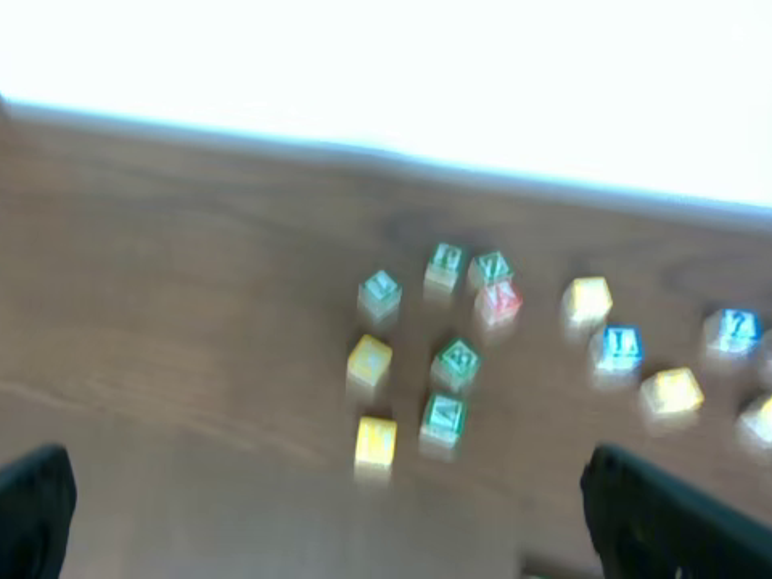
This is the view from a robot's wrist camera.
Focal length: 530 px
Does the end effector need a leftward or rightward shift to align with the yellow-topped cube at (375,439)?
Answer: right
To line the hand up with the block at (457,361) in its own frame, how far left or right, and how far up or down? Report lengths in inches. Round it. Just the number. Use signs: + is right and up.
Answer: 5, -7
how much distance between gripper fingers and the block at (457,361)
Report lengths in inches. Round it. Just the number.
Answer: 15
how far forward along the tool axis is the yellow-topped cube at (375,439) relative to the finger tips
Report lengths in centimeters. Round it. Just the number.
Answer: 26
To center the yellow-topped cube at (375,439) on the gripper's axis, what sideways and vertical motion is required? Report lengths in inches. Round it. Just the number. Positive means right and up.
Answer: 2, -9
